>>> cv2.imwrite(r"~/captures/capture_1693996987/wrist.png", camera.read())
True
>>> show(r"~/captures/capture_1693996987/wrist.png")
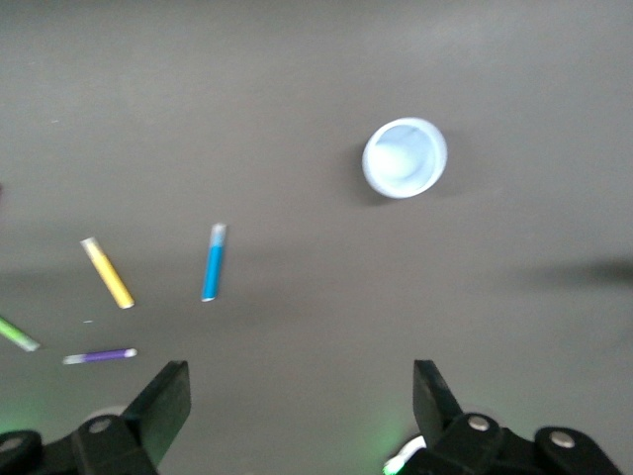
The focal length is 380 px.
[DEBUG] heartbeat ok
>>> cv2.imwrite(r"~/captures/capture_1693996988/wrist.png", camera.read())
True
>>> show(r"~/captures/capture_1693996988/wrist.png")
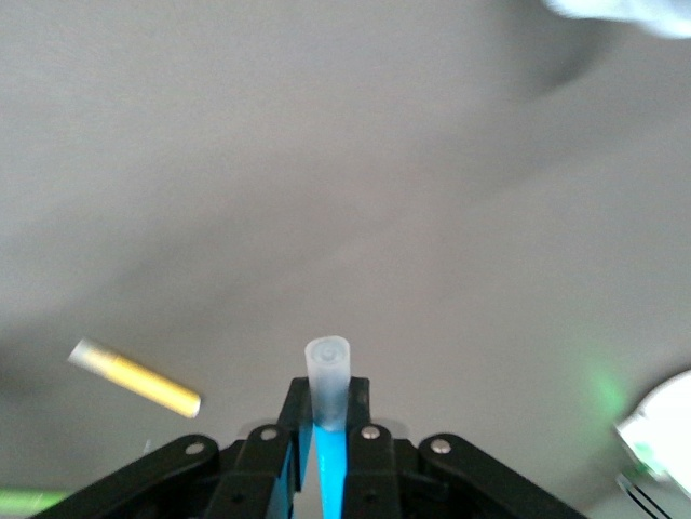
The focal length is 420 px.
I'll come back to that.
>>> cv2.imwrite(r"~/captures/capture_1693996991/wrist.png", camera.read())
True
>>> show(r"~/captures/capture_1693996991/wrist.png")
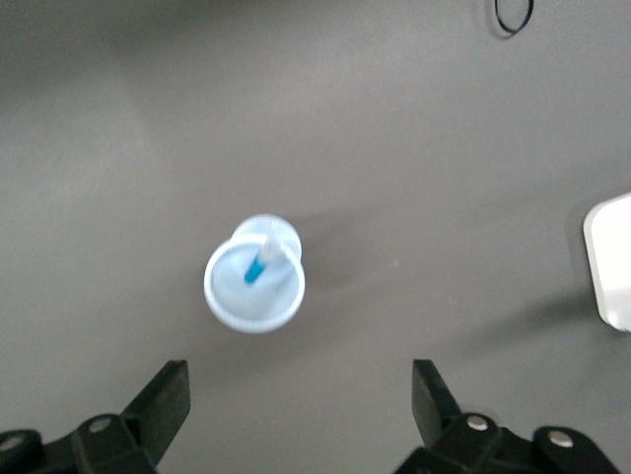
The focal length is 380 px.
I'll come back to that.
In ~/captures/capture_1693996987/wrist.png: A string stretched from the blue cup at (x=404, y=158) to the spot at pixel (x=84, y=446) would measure 504 mm.
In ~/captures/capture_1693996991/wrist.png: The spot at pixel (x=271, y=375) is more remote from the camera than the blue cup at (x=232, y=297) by 88 mm.
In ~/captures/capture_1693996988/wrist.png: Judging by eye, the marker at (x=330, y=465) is 157 mm from the camera.
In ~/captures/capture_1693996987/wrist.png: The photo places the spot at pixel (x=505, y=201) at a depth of 549 mm.
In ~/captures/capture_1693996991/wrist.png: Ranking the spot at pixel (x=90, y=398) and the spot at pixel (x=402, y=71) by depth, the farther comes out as the spot at pixel (x=90, y=398).
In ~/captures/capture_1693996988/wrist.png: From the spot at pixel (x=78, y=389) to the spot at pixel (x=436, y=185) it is 390 mm.
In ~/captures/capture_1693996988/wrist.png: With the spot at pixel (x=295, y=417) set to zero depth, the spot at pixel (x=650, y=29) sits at 166 mm.
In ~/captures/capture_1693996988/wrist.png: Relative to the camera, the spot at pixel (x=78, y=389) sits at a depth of 405 mm.
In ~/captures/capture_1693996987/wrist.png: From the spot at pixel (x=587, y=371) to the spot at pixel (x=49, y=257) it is 911 mm.
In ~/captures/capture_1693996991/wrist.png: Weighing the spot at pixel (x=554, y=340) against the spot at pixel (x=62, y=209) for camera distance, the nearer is the spot at pixel (x=62, y=209).
